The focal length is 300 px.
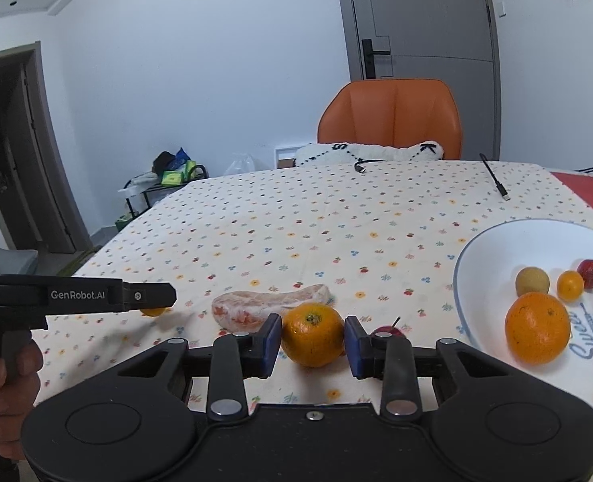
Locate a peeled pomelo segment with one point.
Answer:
(266, 308)

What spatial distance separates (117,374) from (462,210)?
0.355 m

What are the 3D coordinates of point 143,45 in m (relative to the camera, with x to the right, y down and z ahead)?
(-1.084, -1.352, 1.548)

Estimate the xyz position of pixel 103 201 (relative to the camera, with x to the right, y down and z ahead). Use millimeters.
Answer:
(-1748, -363, 2285)

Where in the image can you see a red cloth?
(587, 190)

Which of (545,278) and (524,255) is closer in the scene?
(545,278)

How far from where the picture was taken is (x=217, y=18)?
1.413 m

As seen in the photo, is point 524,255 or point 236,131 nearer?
point 524,255

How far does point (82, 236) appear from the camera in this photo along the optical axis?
230.8 cm

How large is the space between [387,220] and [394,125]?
2.347ft

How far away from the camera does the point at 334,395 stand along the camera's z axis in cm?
15.1

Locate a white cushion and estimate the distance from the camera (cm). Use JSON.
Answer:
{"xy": [370, 152], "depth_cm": 85.8}

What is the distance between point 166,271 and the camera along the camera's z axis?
300 millimetres

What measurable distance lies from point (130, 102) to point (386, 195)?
216.9cm

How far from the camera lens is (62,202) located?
2150mm

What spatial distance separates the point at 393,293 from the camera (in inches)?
8.55

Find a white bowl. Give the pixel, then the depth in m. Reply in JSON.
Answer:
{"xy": [487, 258], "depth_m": 0.185}

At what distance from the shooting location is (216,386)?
64 mm

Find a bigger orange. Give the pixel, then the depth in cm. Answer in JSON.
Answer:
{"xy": [313, 334], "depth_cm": 13.0}

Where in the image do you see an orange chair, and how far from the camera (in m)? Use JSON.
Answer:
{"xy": [390, 117], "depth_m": 0.889}

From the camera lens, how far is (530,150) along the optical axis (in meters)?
1.073

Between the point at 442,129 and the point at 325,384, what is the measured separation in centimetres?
82.1

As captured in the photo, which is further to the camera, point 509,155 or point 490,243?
point 509,155
